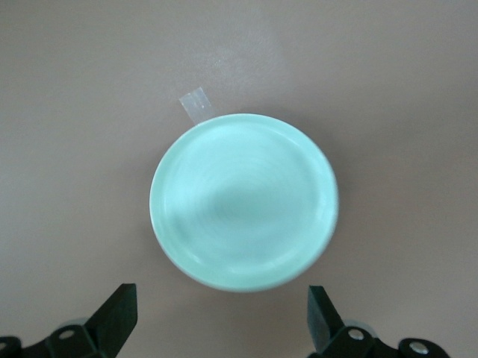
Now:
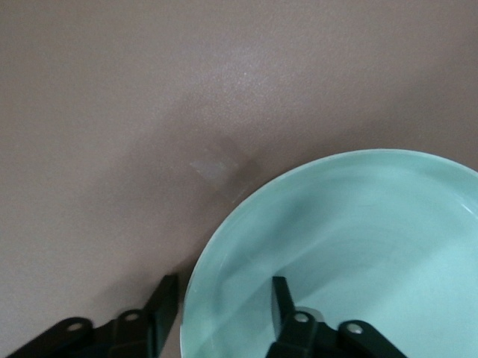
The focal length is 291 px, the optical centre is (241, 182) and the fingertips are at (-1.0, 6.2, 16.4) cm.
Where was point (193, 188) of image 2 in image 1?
[177, 111]
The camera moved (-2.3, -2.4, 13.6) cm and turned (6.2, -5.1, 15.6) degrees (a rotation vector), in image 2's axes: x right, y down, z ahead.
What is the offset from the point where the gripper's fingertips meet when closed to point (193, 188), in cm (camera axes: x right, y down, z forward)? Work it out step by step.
Same point in image 1: (177, 111)
Lens distortion: small
With the camera's turn undone = (177, 111) rotated by (-6.2, 5.1, -15.6) degrees = (192, 160)
Shift in y = 160 - 188 = -28 px
Pixels from centre = 160 - 182 = -22 px
Depth = (focal length * move down - pixels from centre * move ahead) / shift = (291 * (-2.4) - (-22) * 13.6) / (-28) = (-698.4 - (-299.2)) / (-28) = -399.2 / (-28) = 14.3 cm
Right of the camera = (x - centre x) * depth / focal length = (193 - 241) * 14.3 / 291 = -2.4 cm
Down from the camera = (y - centre y) * depth / focal length = (188 - 182) * 14.3 / 291 = 0.3 cm
From the fingertips = (right, down, depth) - fingertips = (-2.4, 0.3, 14.3) - (-1.0, 6.2, 16.4) = (-1.4, -5.9, -2.1) cm
Between the fingers? no
